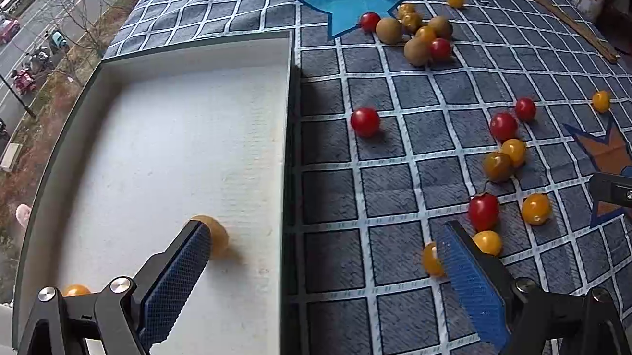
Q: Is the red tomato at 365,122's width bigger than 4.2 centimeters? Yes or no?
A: no
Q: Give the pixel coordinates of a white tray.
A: 167,81
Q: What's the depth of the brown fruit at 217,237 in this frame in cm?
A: I'd estimate 15.3 centimeters.
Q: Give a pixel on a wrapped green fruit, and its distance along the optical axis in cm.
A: This photo doesn't show any wrapped green fruit.
